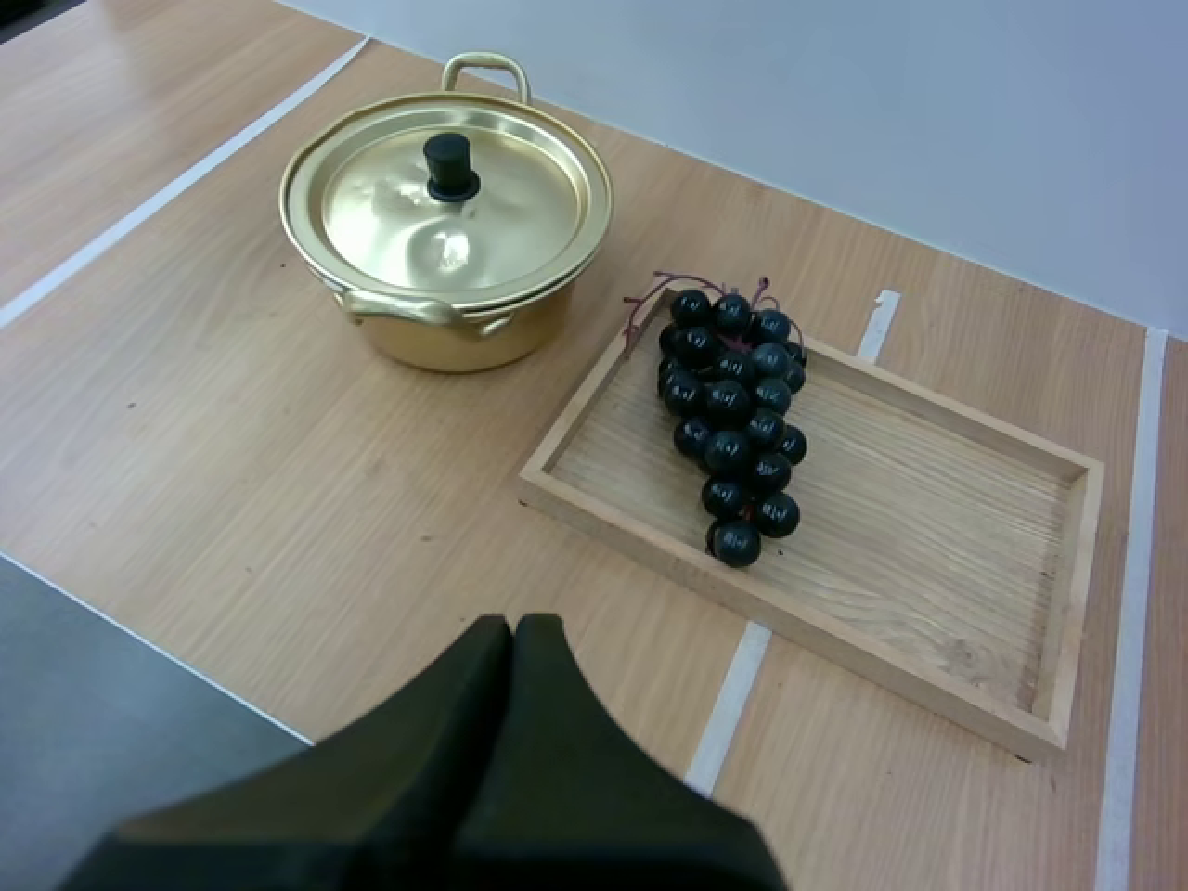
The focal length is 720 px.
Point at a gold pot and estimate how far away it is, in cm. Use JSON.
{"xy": [448, 212], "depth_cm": 36.1}
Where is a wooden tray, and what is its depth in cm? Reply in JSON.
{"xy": [934, 567], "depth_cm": 34.9}
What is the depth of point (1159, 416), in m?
0.420
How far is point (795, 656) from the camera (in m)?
0.329
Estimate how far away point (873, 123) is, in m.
0.445
